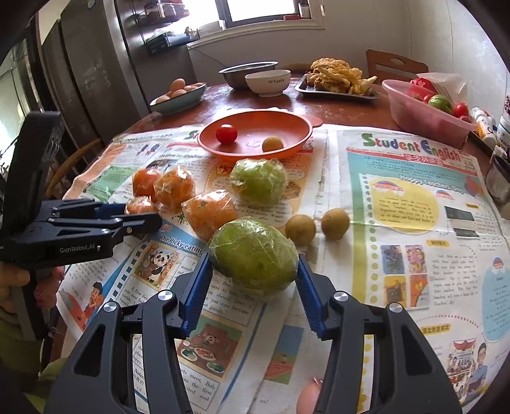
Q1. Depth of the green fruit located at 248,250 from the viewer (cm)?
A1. 10.1 centimeters

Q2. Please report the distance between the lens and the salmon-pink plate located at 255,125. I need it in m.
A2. 0.287 meters

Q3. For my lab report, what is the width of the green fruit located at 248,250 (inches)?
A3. 2.0 inches

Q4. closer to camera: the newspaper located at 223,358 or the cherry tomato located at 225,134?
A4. the newspaper

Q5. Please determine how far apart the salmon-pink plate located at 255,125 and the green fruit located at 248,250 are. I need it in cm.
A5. 24.1 centimeters

